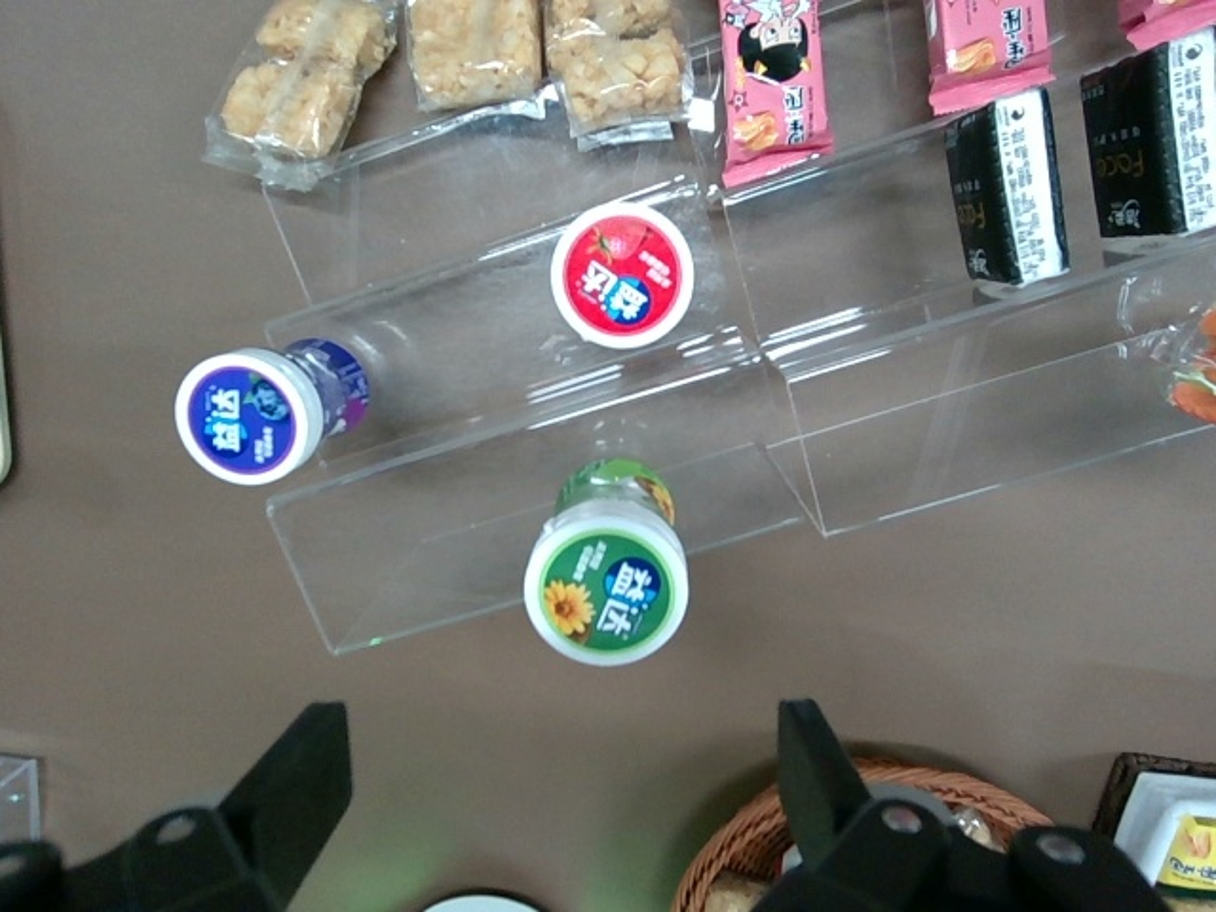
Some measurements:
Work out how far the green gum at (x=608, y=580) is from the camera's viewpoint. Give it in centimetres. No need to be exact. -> Roughly 24 cm from the viewpoint.
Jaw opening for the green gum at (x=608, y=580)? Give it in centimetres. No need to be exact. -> 5 cm or so.
